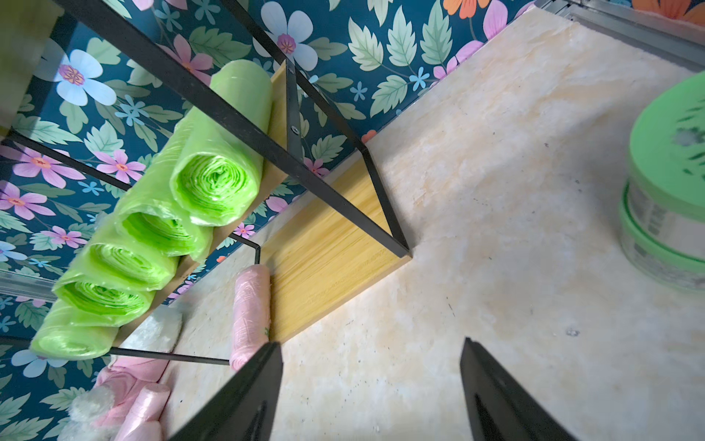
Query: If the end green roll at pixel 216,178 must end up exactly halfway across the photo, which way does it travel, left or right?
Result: Right.
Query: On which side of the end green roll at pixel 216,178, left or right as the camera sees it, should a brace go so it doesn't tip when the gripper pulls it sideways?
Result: Right.
